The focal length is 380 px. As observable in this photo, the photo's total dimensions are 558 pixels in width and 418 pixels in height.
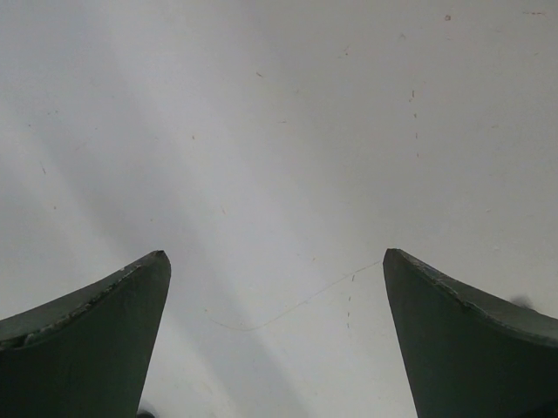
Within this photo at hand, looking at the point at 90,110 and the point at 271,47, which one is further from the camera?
the point at 90,110

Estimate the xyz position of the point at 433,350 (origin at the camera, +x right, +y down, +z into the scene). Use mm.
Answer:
(41, 38, 99)

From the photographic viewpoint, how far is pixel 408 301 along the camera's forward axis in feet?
0.392

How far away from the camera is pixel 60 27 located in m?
0.315

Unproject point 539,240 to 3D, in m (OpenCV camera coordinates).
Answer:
(0.206, 0.025, 0.295)

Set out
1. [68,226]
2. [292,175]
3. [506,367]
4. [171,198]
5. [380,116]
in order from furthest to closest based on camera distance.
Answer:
[68,226], [171,198], [292,175], [380,116], [506,367]

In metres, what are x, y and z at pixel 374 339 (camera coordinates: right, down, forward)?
(0.085, 0.117, 0.335)

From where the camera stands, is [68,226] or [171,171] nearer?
[171,171]

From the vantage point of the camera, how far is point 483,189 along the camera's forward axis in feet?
0.959

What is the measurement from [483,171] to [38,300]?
433 millimetres

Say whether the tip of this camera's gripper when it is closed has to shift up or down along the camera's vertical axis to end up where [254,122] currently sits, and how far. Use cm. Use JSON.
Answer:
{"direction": "up", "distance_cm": 9.0}

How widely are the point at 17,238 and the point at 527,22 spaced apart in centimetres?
47.6

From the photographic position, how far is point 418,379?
112mm

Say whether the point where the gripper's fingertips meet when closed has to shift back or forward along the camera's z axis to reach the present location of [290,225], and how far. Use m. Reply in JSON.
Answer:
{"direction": "forward", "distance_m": 0.174}

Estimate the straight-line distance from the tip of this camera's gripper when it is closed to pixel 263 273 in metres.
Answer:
0.192

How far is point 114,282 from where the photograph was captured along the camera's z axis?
10.7 centimetres

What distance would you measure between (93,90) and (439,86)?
28.5 centimetres

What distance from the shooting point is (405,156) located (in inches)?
11.65

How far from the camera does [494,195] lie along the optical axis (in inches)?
11.50

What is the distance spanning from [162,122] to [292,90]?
0.114 m

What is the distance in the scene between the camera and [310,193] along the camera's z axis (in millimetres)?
314

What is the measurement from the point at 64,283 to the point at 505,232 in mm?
405

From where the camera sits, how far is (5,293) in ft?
1.266

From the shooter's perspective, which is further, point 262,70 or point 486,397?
point 262,70

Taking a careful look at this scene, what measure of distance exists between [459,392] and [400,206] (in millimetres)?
231

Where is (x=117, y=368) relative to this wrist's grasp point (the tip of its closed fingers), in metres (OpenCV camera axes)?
(-0.044, 0.026, -0.045)

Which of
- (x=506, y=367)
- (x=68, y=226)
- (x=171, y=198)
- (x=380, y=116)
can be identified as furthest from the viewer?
(x=68, y=226)
